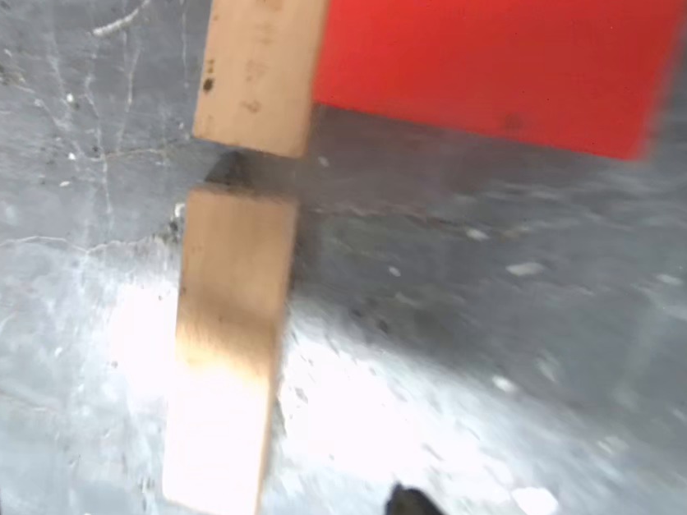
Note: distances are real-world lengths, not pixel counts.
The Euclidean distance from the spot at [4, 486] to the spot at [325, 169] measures 144 mm.
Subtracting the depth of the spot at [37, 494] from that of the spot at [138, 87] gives -33 mm.
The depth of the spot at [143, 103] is 137 mm.
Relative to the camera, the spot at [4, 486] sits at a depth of 169 mm.
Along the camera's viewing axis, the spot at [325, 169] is 139 mm out.
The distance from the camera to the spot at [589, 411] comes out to 151 mm.
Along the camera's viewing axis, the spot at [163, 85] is 135 mm out.
